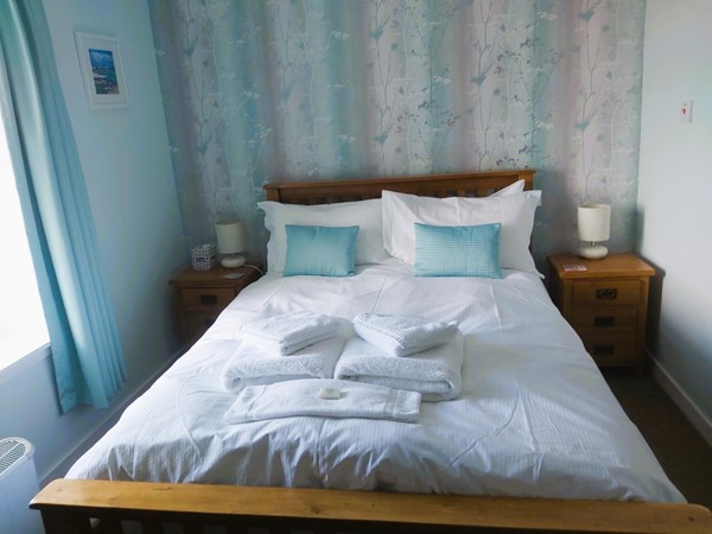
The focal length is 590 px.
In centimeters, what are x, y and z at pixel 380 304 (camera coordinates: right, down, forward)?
(10, 16, 253)

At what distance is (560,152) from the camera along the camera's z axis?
127 inches

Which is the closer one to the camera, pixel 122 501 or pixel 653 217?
pixel 122 501

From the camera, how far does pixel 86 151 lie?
106 inches

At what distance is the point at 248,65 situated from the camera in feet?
10.8

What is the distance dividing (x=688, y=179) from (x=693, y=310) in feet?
1.85

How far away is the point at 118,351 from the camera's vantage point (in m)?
2.69

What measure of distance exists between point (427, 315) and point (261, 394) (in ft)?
2.87

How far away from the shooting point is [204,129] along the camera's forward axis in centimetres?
343

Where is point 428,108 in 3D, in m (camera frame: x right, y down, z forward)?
(0.40, -0.87, 3.24)

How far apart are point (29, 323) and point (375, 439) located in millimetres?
1746

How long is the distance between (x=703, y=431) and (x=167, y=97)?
316 centimetres

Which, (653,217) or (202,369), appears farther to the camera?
(653,217)

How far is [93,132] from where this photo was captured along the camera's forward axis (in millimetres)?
2758

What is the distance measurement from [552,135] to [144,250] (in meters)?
2.28

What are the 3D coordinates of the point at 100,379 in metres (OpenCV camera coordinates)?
(-1.08, 0.47, 2.51)

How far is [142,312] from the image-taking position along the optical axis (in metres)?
3.15

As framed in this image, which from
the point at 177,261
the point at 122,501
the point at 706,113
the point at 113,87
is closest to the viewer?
the point at 122,501

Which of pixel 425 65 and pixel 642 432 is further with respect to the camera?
pixel 425 65

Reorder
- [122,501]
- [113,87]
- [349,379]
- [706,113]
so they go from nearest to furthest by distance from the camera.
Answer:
[122,501], [349,379], [706,113], [113,87]

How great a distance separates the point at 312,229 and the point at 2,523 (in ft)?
5.96

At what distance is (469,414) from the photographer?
5.28 ft

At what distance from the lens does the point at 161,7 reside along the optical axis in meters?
3.28
